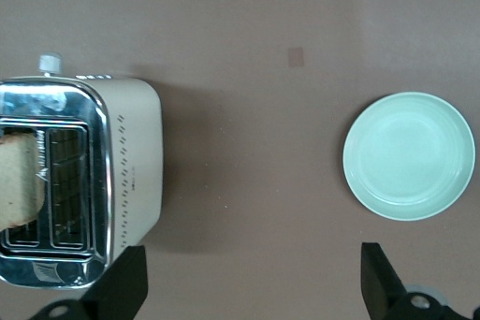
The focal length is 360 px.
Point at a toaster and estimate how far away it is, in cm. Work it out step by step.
Position in the image: (95, 124)
Edge pixels: (70, 78), (70, 287)
Apparent span = 287 − 78 = 209 px
Real span ≈ 24.5 cm
Depth = focal length × real span / apparent span = 360 × 24.5 / 209 = 42.2 cm
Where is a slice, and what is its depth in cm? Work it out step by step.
Position in the image: (10, 191)
Edge pixels: (10, 135), (10, 226)
Apparent span = 226 − 135 = 91 px
Real span ≈ 10.1 cm
Depth = focal length × real span / apparent span = 360 × 10.1 / 91 = 40.0 cm
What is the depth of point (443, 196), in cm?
56.2
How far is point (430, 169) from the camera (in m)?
0.56
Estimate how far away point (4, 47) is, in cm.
57.4
